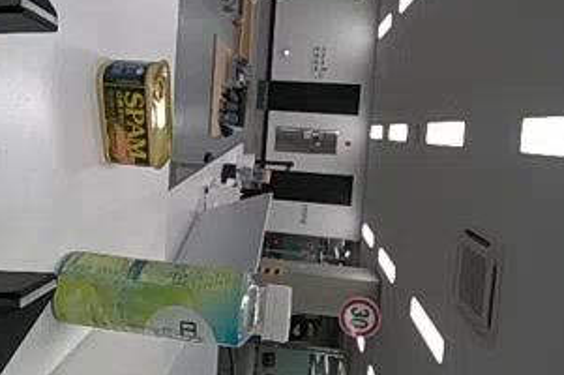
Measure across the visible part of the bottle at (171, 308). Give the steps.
Real size ≈ 5.1 cm
Edge pixels: (168, 336), (177, 266)
Size in the image = √((177 − 168)² + (336 − 266)²) = 71 px
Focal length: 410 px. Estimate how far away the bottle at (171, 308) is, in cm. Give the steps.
Depth = focal length × real size / size in the image = 410 × 5.1 / 71 = 29.5 cm
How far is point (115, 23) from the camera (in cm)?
39.5
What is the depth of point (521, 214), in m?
3.20
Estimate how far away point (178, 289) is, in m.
0.29
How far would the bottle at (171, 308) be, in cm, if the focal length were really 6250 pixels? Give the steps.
Depth = focal length × real size / size in the image = 6250 × 5.1 / 71 = 448.9 cm
